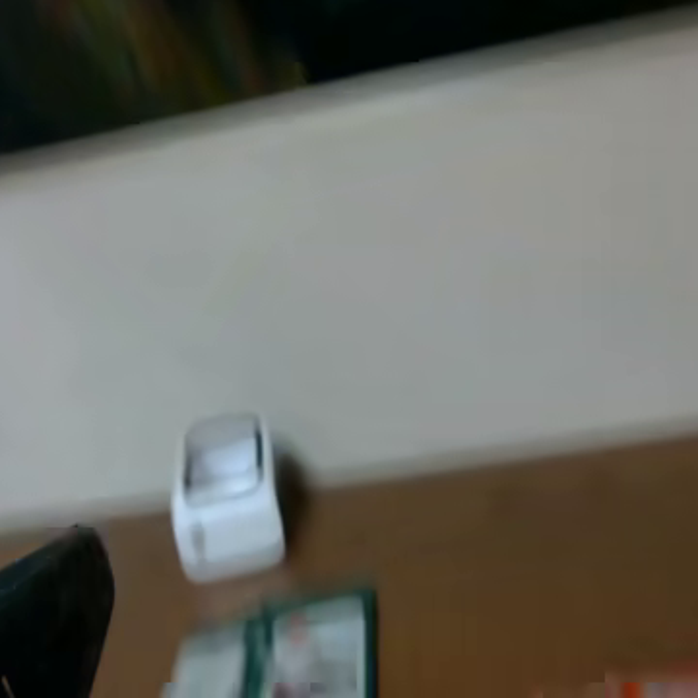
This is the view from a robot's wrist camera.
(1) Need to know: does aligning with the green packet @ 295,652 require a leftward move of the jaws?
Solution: yep
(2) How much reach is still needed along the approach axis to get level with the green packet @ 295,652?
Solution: approx. 21.5 cm
